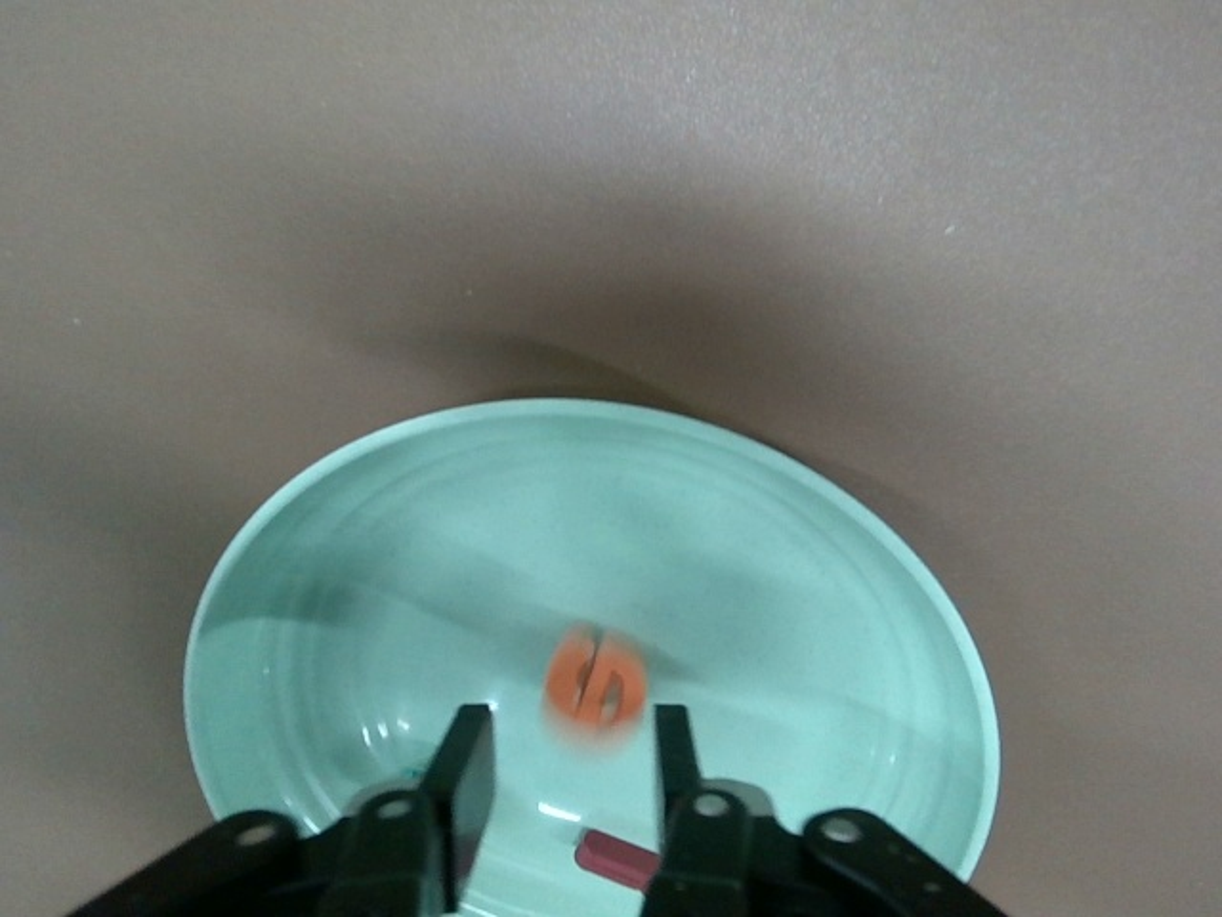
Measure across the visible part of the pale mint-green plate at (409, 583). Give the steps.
Real span ~ 17.7 cm
Edge pixels: (188, 658), (978, 658)
Span in pixels = 978 - 188 = 790 px
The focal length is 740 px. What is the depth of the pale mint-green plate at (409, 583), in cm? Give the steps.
Distance from the camera = focal length * real span / span in pixels = 740 * 17.7 / 790 = 16.6 cm
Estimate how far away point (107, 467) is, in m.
0.185
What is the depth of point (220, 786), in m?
0.188
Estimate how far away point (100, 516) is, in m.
0.191
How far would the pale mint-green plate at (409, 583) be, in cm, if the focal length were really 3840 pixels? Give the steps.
Distance from the camera = focal length * real span / span in pixels = 3840 * 17.7 / 790 = 86.0 cm
